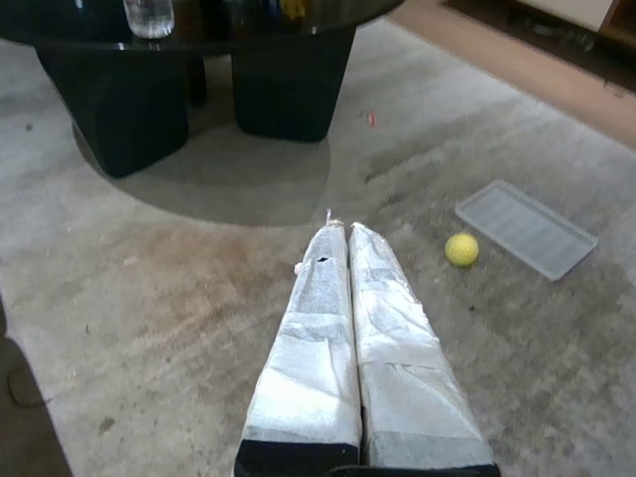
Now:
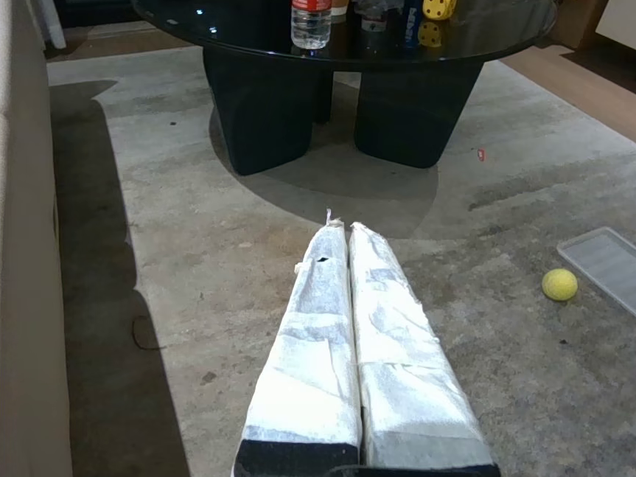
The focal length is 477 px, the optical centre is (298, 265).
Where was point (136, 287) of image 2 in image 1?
[7, 334]
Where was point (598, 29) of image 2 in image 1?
out of view
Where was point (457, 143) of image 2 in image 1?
[345, 110]
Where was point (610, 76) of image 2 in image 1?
[484, 21]
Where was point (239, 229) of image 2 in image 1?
[122, 243]
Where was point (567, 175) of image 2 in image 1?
[456, 131]
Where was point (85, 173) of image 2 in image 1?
out of view
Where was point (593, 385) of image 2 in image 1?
[504, 349]
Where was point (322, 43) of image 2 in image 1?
[167, 27]
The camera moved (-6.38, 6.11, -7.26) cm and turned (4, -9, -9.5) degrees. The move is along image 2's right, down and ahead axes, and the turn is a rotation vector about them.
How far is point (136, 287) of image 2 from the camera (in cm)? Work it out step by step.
In image 1: (7, 334)
Lens distortion: small
Corrected for the turn = (7, 334) rotated by (-4, 9, 9.5) degrees = (90, 322)
Shift in x = 90 - 136 = -46 px
Pixels from centre = 90 - 298 = -208 px
Depth = (focal length * move right - pixels from centre * move ahead) / shift = (477 * (-6.38) - (-208) * (-7.26)) / (-46) = (-3043.26 - 1510.08) / (-46) = -4553.34 / (-46) = 99.0 cm
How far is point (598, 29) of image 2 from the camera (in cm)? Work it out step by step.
In image 1: out of view, so can't triangulate
Estimated depth ~ 184.1 cm
